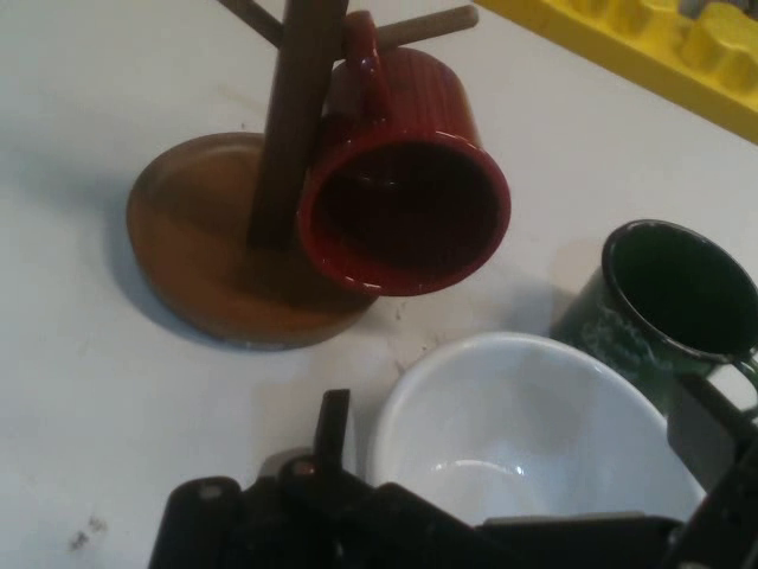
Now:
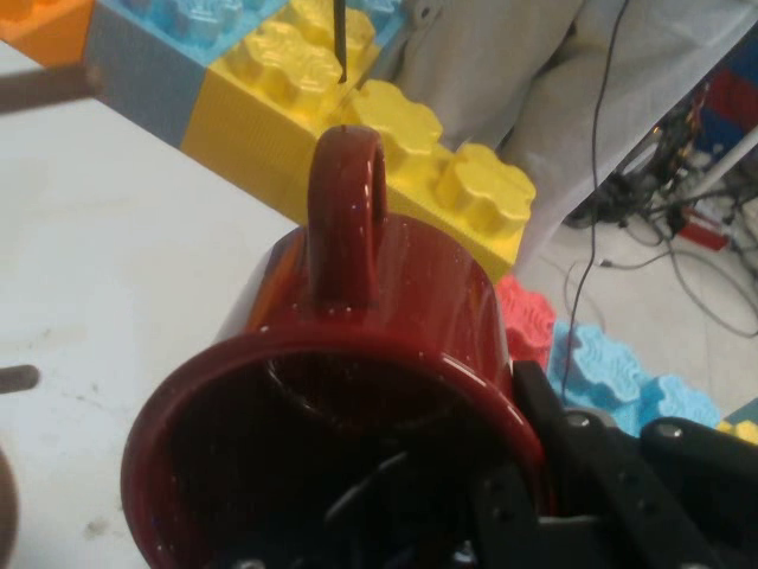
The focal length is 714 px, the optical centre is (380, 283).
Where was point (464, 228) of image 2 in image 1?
[716, 87]
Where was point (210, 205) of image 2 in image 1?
[487, 33]
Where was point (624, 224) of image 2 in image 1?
out of view
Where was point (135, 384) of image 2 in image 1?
hidden
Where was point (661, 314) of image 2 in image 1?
out of view
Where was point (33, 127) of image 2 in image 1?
out of view
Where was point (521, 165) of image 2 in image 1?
out of view
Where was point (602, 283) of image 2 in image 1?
out of view
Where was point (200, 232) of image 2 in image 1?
[484, 53]
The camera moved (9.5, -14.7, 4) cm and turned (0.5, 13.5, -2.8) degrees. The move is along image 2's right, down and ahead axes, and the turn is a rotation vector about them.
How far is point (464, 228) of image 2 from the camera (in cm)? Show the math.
Same point in image 1: (716, 87)
Lens distortion: small
With the camera's turn undone = (716, 87) rotated by (-0.5, -13.5, 2.8) degrees = (535, 120)
Disparity in y = 120 - 228 = -108 px
Pixels from centre = 120 - 283 = -163 px
Depth = (focal length * move down - pixels from centre * move ahead) / disparity = (714 * (-14.7) - (-163) * 4) / (-108) = (-10495.8 - (-652)) / (-108) = -9843.8 / (-108) = 91.1 cm
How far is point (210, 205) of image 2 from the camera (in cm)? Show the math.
Same point in image 1: (487, 33)
Lens distortion: small
With the camera's turn undone = (487, 33) rotated by (-0.5, -13.5, 2.8) degrees = (330, 44)
Disparity in y = 44 - 205 = -161 px
Pixels from centre = 44 - 283 = -239 px
Depth = (focal length * move down - pixels from centre * move ahead) / disparity = (714 * (-14.7) - (-239) * 4) / (-161) = (-10495.8 - (-956)) / (-161) = -9539.8 / (-161) = 59.3 cm
